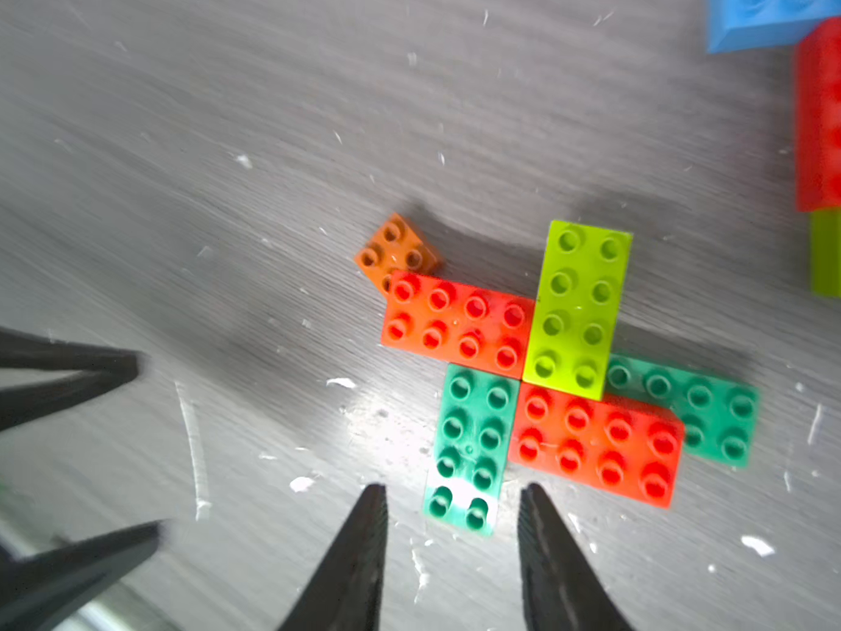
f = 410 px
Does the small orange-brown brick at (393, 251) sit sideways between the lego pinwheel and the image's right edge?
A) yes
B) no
B
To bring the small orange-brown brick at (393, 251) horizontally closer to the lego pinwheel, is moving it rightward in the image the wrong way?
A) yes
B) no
B
